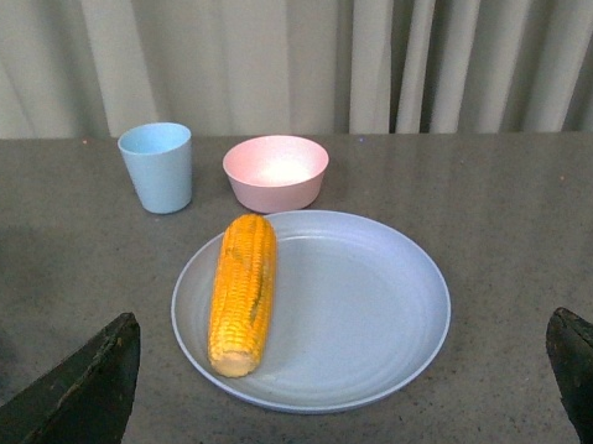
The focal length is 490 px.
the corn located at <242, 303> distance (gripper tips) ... 274 millimeters
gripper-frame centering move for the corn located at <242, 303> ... left by 52 millimeters / down by 171 millimeters
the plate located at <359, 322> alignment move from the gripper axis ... right by 39 millimeters / down by 209 millimeters
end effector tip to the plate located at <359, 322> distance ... 312 millimeters
